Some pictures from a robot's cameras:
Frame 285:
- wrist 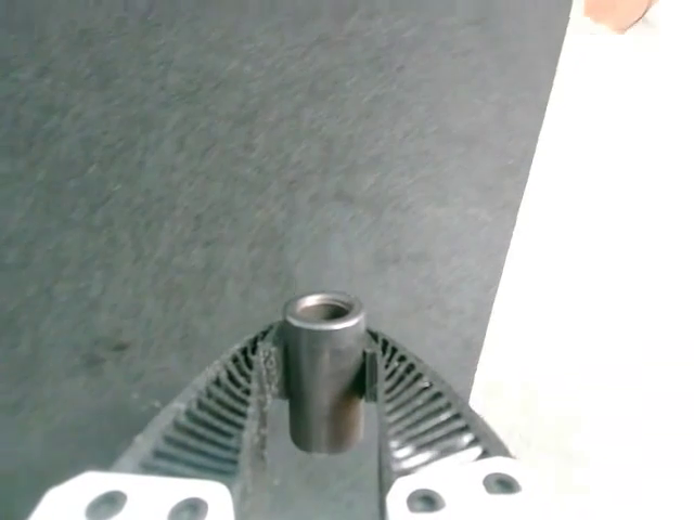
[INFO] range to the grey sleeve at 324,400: 12.4 cm
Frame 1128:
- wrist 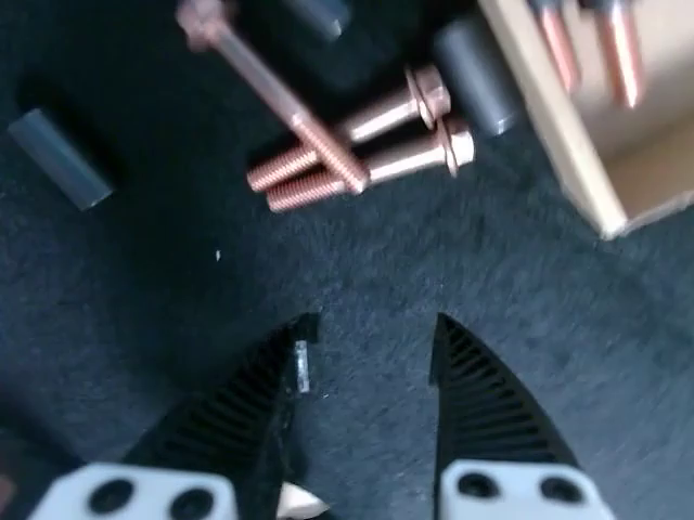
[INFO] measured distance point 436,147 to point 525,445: 11.3 cm
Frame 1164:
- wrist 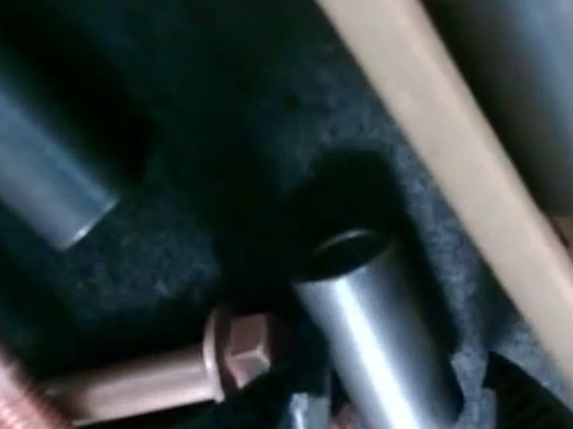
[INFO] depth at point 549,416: 10.5 cm
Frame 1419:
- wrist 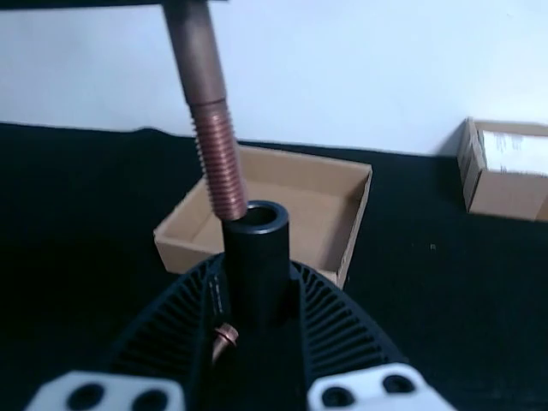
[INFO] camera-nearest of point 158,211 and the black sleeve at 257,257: The black sleeve at 257,257
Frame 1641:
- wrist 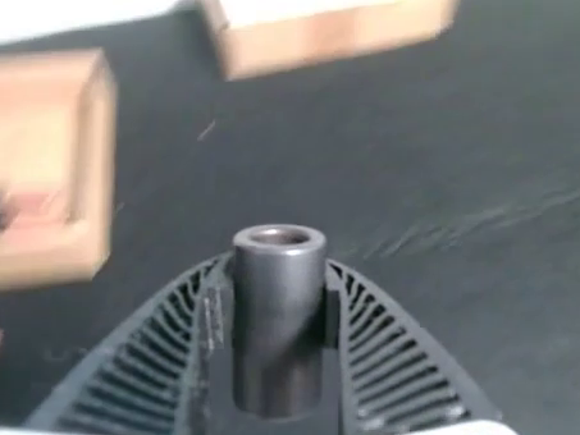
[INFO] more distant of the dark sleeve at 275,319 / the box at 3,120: The box
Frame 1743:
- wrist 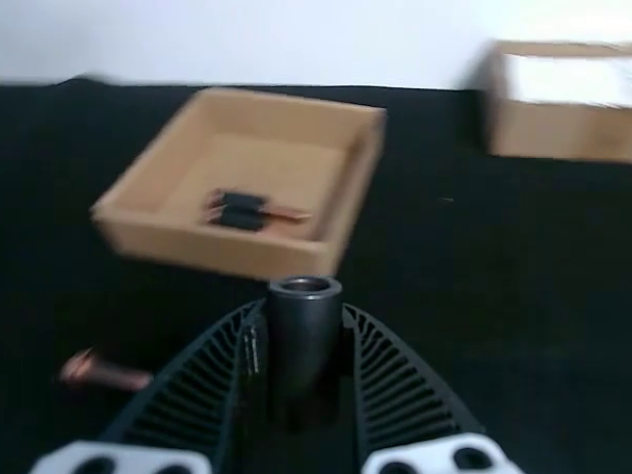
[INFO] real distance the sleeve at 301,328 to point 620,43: 45.0 cm
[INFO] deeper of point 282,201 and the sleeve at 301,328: Point 282,201
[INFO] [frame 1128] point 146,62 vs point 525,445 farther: Point 146,62
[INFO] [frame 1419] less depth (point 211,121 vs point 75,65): Point 211,121
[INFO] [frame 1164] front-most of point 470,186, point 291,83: Point 470,186
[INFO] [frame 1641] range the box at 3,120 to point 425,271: 31.5 cm
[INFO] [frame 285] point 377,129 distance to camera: 24.5 cm
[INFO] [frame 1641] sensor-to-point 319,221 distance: 37.6 cm
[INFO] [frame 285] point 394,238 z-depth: 23.4 cm
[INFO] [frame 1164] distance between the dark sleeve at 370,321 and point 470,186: 4.2 cm
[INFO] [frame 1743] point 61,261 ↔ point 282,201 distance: 16.8 cm
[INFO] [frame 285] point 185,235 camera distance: 21.2 cm
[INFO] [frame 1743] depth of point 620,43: 41.7 cm
